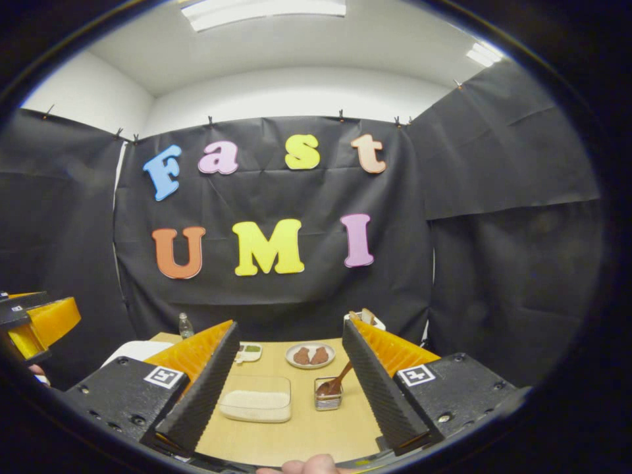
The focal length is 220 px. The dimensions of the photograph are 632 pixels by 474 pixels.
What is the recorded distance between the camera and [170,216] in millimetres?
940

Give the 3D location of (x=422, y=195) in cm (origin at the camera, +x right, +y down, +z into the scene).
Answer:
(66.3, -28.3, 115.2)

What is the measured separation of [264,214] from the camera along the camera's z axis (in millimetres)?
1065

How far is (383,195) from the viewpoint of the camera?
3.719 feet

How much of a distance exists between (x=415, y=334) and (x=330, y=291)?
0.659 meters

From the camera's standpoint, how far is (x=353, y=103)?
50.89 inches

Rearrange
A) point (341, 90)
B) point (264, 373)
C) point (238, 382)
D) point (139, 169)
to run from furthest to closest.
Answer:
point (341, 90) > point (139, 169) > point (264, 373) > point (238, 382)

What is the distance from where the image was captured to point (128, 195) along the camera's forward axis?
794 millimetres

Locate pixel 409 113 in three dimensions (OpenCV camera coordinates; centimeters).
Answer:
(81.1, -113.6, 131.7)

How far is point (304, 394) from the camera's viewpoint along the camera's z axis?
48.1 centimetres

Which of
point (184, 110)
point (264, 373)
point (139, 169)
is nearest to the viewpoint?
point (264, 373)

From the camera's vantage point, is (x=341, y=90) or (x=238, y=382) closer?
(x=238, y=382)

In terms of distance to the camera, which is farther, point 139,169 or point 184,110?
point 184,110

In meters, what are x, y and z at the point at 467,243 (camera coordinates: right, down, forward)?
(0.764, 0.032, 0.852)

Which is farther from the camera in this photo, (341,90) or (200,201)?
(341,90)

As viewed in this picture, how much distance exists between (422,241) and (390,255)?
22.4 centimetres

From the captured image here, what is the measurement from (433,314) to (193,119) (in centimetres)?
215.8

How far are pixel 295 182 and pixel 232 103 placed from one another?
0.922 meters

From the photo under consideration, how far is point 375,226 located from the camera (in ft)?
3.675

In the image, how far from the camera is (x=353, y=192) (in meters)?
1.145

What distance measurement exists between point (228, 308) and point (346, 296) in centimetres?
62.9

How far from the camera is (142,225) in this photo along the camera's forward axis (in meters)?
0.845
